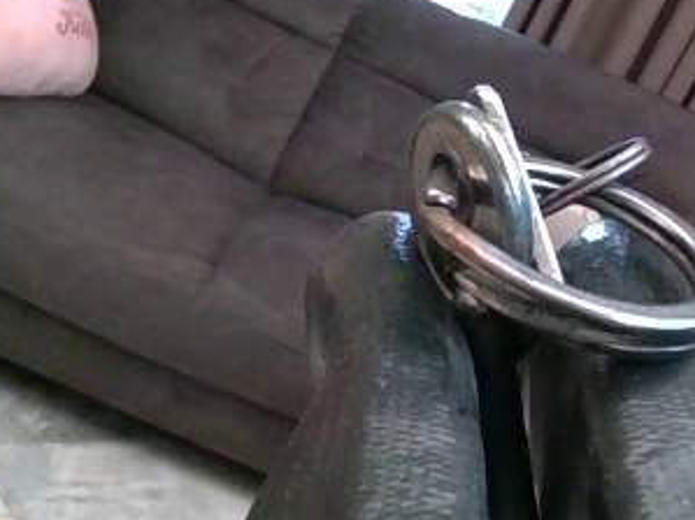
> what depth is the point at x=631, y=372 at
6.5 cm
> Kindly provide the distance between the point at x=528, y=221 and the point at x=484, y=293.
0.7 cm
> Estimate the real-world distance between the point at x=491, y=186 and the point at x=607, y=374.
1.8 cm
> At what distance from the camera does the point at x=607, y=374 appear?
6.5 cm
